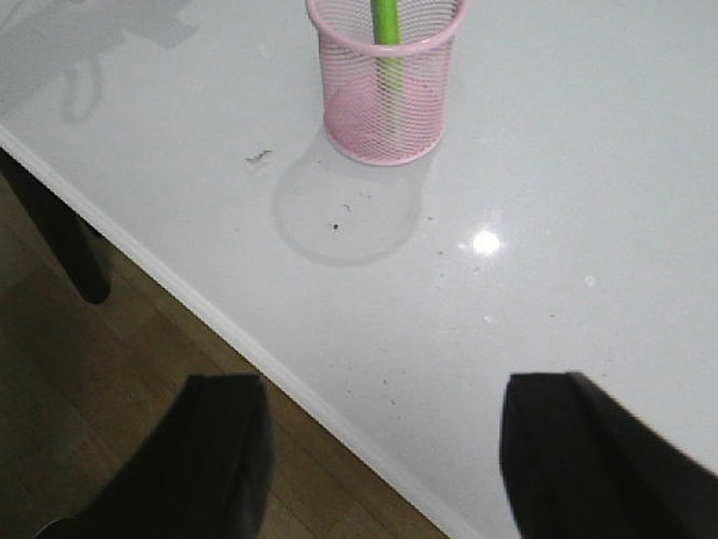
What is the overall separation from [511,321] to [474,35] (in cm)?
23.4

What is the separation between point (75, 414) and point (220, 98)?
895 millimetres

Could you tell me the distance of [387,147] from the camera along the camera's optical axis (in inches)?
16.27

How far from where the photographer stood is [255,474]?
103 mm

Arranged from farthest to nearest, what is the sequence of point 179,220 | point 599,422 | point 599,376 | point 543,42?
point 543,42, point 179,220, point 599,376, point 599,422

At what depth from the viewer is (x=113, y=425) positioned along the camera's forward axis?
1168 millimetres

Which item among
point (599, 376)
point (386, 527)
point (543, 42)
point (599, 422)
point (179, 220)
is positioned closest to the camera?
point (599, 422)

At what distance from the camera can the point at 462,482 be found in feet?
1.082

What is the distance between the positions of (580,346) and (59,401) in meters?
1.064

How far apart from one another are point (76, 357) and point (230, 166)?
933mm

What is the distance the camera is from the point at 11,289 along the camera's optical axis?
1.305 m

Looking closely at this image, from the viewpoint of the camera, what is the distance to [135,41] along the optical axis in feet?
1.619

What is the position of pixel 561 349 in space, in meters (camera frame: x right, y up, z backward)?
(0.110, -0.043, -0.364)

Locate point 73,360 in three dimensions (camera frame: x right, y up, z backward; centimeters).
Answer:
(-51.4, -16.3, -122.9)

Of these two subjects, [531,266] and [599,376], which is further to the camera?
[531,266]

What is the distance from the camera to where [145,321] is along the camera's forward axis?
1266 millimetres

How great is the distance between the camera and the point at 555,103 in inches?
17.89

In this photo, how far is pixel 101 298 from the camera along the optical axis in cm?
127.6

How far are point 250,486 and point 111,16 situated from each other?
495 millimetres

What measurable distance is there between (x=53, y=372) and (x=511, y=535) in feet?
3.585

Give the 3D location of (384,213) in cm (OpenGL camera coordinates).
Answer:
(1.6, 3.4, -41.1)

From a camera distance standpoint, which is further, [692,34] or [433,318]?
[692,34]
